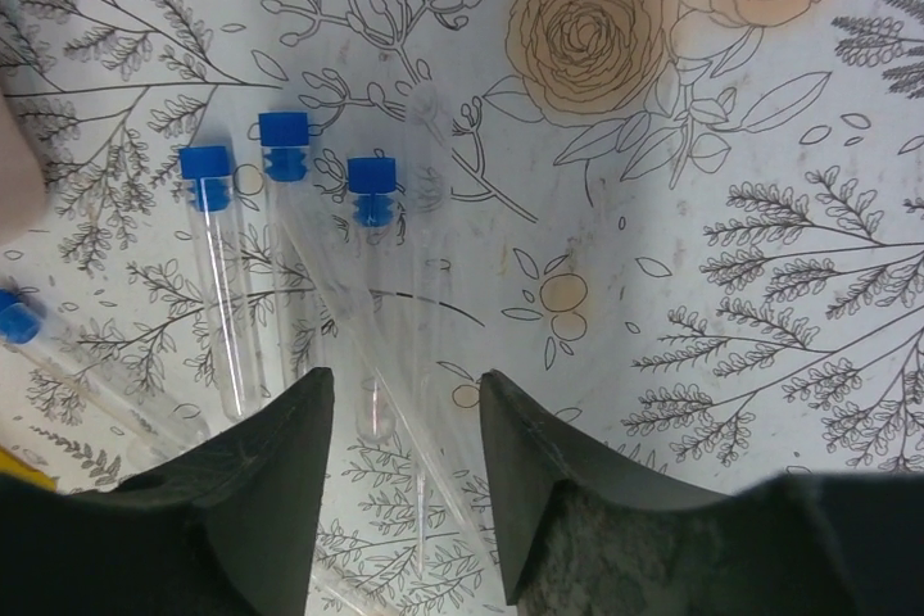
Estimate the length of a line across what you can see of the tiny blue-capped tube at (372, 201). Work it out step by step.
Real size ≈ 1.7 cm
Endpoints: (372, 158), (372, 227)
Apparent size = 227 - 158 = 69 px
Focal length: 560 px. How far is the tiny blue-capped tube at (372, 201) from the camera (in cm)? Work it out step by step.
Distance = focal length · real size / apparent size = 560 · 1.7 / 69 = 13.8 cm
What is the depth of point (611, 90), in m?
0.136
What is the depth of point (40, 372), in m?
0.191
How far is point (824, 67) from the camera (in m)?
0.128
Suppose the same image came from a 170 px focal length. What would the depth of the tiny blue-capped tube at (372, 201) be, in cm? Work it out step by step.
Distance = focal length · real size / apparent size = 170 · 1.7 / 69 = 4.2 cm
